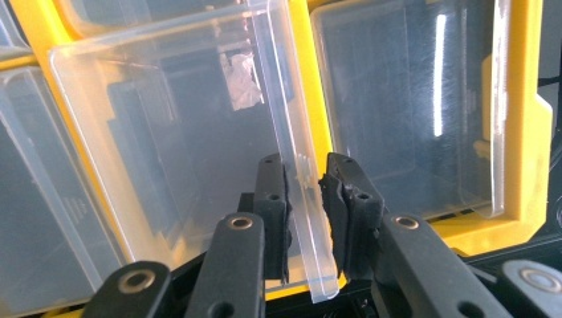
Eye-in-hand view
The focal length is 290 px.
Q: In the actual world, the point at (125, 168) is how far from the point at (65, 143)?
A: Approximately 3 cm.
Q: Distance, the point at (446, 219) to the point at (115, 171)?
A: Approximately 16 cm.
Q: Tell me the distance between the point at (73, 114) and the point at (412, 158).
A: Approximately 14 cm.
Q: I'd like the distance from the camera to the point at (125, 168).
A: Approximately 11 cm.
